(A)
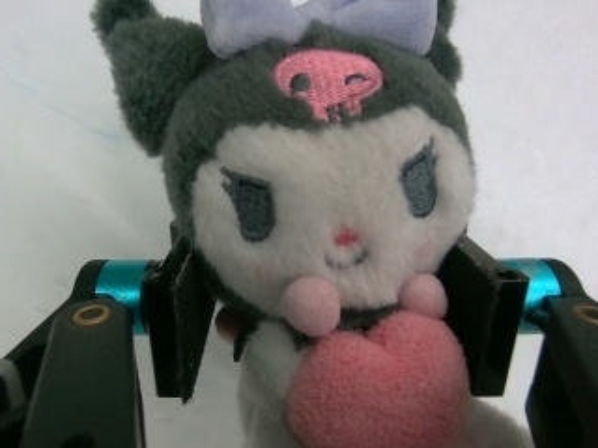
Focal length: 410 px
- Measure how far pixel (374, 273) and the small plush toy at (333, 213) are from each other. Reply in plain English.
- The real-world distance between pixel (374, 273) and the small plush toy at (333, 213) is approximately 13 mm.
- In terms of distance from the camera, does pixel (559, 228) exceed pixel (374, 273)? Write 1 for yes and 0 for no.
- 1
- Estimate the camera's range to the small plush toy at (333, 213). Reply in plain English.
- The small plush toy at (333, 213) appears at a camera distance of 63 mm.
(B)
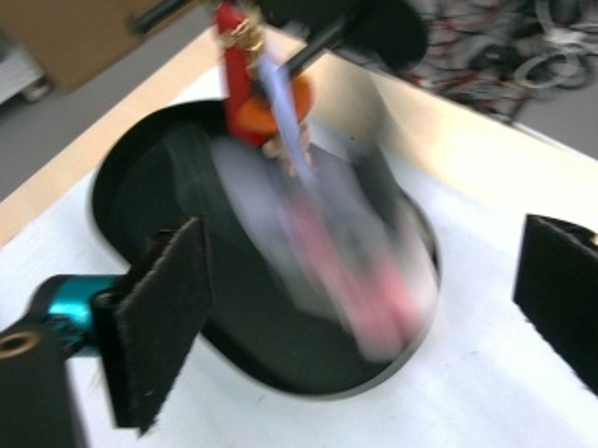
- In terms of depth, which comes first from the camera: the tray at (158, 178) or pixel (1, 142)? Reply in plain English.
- Between the tray at (158, 178) and pixel (1, 142), the lens is nearest to the tray at (158, 178).
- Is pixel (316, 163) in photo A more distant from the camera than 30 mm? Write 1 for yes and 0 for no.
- 1
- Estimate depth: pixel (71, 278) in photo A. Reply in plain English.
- The distance from the camera to pixel (71, 278) in photo A is 137 mm.
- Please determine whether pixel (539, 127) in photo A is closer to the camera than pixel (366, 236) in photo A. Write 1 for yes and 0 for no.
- 0
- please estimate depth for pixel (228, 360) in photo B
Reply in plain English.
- Measured from the camera, pixel (228, 360) in photo B is 256 mm away.
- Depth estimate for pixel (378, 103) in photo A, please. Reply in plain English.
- As far as I can tell, pixel (378, 103) in photo A is 64 mm from the camera.
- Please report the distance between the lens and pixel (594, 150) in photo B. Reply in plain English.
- From the lens, pixel (594, 150) in photo B is about 931 mm away.
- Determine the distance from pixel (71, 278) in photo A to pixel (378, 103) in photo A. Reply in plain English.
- The distance of pixel (71, 278) in photo A from pixel (378, 103) in photo A is about 124 mm.
